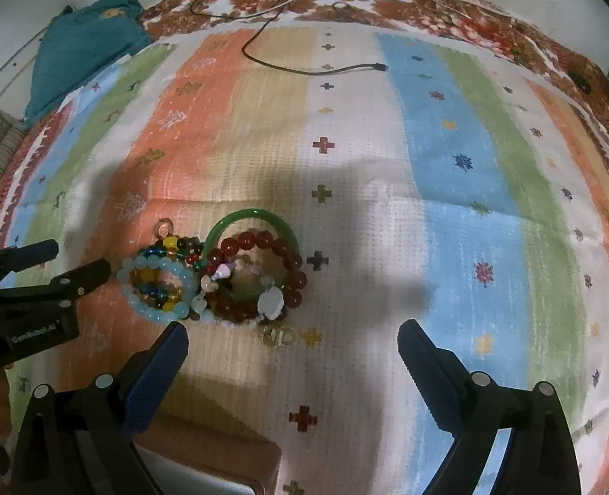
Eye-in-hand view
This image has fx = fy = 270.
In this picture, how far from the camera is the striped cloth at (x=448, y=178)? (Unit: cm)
Approximately 22 cm.

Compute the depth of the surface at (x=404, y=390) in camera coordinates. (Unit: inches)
The depth is 6 in.

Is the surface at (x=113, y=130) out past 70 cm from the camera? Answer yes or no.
No.

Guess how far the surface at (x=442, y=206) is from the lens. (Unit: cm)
The depth is 20 cm.

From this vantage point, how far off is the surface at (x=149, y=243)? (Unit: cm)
21 cm, roughly.

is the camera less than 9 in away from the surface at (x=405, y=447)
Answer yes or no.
Yes.

